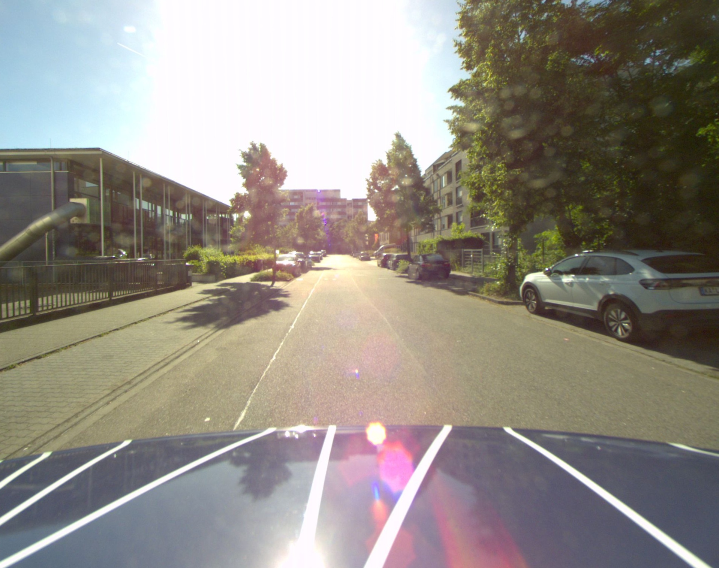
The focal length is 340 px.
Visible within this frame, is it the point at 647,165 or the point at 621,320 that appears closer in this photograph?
the point at 621,320

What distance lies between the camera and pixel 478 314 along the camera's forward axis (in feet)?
32.0

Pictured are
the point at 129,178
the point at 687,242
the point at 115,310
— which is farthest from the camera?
the point at 129,178

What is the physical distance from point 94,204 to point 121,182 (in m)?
5.42

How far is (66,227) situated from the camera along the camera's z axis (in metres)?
16.9

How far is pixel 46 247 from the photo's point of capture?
16.9 meters

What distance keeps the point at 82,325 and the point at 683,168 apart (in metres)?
14.5

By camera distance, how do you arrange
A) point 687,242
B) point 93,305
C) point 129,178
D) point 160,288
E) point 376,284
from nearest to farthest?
point 687,242 → point 93,305 → point 160,288 → point 376,284 → point 129,178

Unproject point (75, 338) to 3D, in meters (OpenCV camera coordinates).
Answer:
(-5.49, 1.06, 6.25)

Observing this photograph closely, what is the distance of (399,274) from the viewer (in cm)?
2536

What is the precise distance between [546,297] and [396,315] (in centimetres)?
344

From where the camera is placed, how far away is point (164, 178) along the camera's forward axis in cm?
2346

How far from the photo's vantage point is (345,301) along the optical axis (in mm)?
11546

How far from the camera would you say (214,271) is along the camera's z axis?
17918 millimetres

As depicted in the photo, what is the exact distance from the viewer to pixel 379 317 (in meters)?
9.00

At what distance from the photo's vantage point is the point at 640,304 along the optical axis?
578 centimetres

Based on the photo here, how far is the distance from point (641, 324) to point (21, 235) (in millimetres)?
23193

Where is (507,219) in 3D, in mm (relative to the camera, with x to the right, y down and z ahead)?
(3699, -1662, 8909)

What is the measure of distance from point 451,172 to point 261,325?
42445 mm

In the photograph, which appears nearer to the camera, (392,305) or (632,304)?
(632,304)

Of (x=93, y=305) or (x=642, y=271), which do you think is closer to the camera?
(x=642, y=271)

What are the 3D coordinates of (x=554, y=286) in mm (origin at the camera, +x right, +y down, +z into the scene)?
(4179, 7, 7806)

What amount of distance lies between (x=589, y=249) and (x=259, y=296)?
12.1 metres
